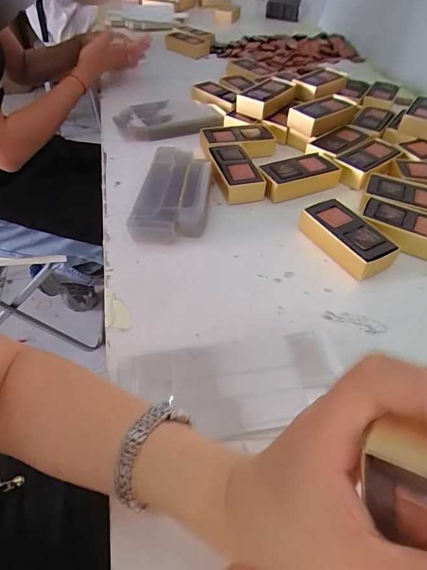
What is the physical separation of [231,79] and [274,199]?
362mm

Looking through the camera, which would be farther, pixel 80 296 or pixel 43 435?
pixel 80 296

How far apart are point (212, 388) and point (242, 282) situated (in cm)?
14.1

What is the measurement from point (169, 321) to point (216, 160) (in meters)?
0.281

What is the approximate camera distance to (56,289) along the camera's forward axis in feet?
3.726

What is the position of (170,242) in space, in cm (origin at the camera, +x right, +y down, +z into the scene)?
(-5.2, -5.2, 44.5)

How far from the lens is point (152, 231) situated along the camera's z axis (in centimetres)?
43.7

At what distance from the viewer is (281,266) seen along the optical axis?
0.439 m

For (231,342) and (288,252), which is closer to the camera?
(231,342)

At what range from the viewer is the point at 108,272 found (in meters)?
0.423

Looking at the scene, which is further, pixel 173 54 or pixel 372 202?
pixel 173 54

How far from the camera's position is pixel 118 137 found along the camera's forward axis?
60.8 centimetres

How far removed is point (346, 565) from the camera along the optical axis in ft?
0.437

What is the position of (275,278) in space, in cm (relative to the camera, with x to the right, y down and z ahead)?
(7.2, -0.8, 42.5)

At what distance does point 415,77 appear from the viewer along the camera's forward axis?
88.9cm

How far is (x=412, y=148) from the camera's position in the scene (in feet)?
1.942

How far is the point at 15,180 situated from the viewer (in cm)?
77.2

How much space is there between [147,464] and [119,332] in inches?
7.09

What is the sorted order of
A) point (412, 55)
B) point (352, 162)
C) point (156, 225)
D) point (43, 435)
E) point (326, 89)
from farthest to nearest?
point (412, 55) → point (326, 89) → point (352, 162) → point (156, 225) → point (43, 435)

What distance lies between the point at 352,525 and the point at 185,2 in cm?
136.4

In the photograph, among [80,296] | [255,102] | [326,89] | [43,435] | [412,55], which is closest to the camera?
[43,435]

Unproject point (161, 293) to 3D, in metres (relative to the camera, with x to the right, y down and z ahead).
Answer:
(-0.057, 0.009, 0.402)

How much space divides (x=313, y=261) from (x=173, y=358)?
0.209 m
